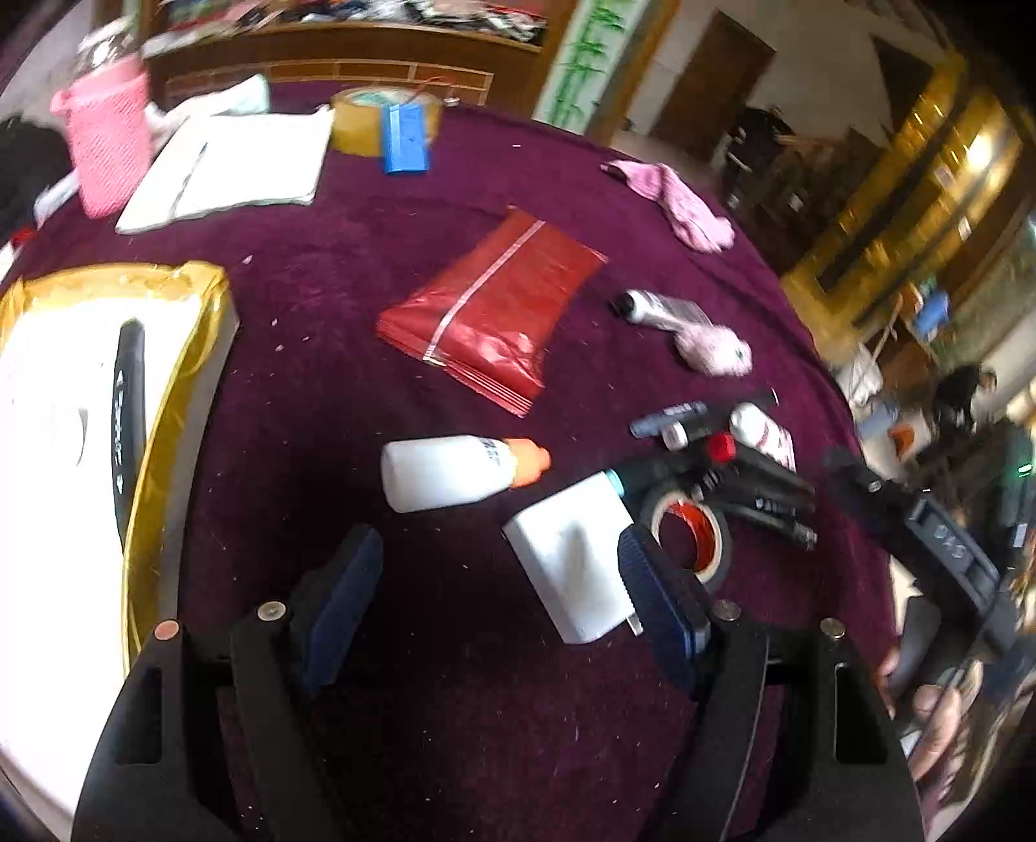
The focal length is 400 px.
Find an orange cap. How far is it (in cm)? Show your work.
Pixel: (530, 457)
Endpoints: (525, 438), (532, 482)
Size in pixels = sqrt((532 - 525)^2 + (482 - 438)^2) = 45 px
Actual size: about 1.9 cm
Depth = focal length * actual size / size in pixels = 400 * 1.9 / 45 = 16.9 cm
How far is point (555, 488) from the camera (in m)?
0.183
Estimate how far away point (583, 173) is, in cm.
39.4
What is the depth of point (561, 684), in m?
0.138
